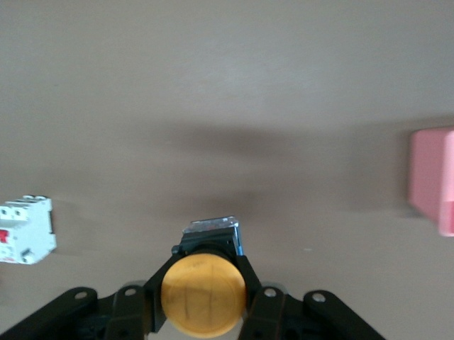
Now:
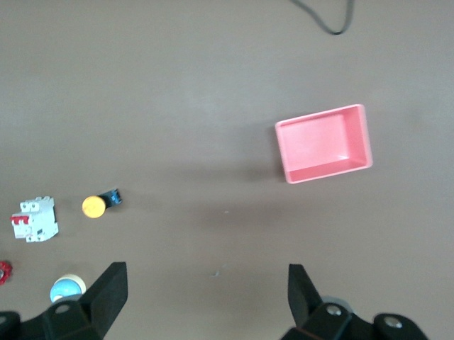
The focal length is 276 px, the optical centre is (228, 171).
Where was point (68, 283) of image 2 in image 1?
hidden
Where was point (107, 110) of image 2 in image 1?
[144, 70]
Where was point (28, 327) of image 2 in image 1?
on the gripper
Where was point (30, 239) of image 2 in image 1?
[12, 262]
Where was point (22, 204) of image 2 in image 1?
[1, 208]
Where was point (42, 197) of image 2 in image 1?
[32, 198]
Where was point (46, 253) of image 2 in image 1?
[37, 274]
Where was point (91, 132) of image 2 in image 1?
[115, 104]
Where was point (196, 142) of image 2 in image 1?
[283, 139]
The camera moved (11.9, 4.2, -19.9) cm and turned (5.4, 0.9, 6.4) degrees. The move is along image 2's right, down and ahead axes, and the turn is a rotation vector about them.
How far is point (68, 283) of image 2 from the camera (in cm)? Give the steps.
In image 1: hidden, so can't triangulate
Estimated depth ≈ 54.6 cm
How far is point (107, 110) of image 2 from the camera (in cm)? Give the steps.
In image 1: (144, 70)
Lens distortion: small
Without the rotation = (144, 70) rotated by (-5.4, -0.9, -6.4) degrees = (133, 108)
Disparity in x = 133 − 107 = 26 px
Pixels from centre = 133 − 228 = -95 px
Depth = (focal length × move right − pixels from centre × move ahead) / disparity = (276 × 11.9 − (-95) × (-19.9)) / 26 = (3284.4 − 1890.5) / 26 = 1393.9 / 26 = 53.6 cm
